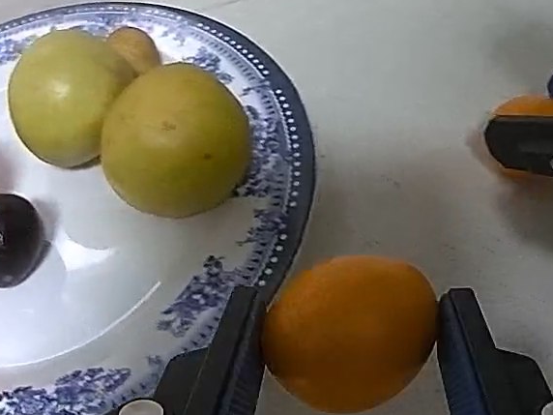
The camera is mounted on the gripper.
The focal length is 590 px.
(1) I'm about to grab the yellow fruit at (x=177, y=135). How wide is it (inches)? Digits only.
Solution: 1.8
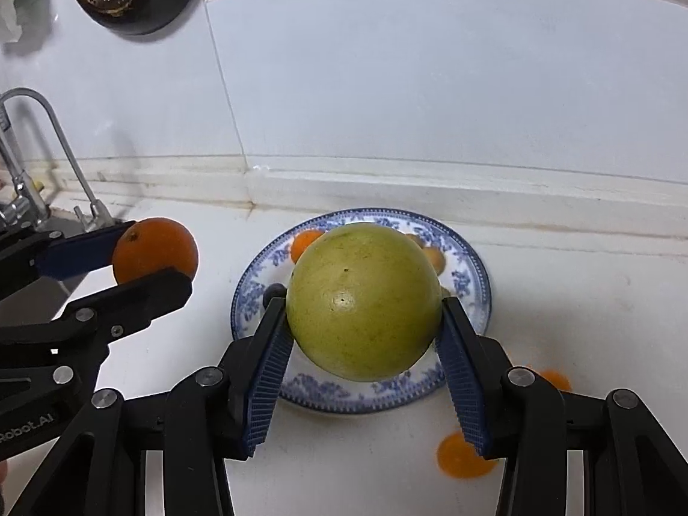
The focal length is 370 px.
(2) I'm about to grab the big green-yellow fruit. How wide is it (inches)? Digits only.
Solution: 1.8
